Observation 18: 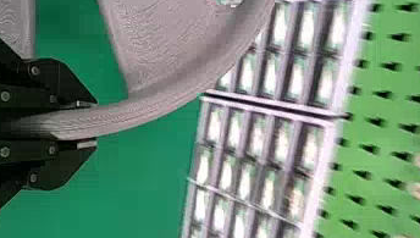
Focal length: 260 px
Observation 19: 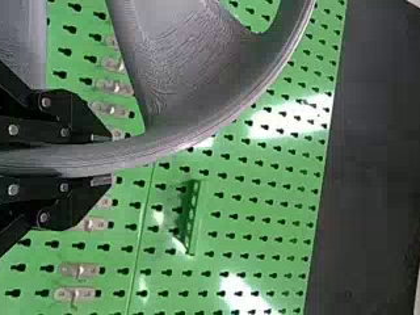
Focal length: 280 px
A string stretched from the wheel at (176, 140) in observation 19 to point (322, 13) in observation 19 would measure 899mm.
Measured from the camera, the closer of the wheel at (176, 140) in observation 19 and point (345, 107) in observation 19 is the wheel at (176, 140) in observation 19.
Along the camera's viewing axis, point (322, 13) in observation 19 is 836mm out.
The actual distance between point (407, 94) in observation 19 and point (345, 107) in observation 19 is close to 318mm.
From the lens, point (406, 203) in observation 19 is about 1046mm away.
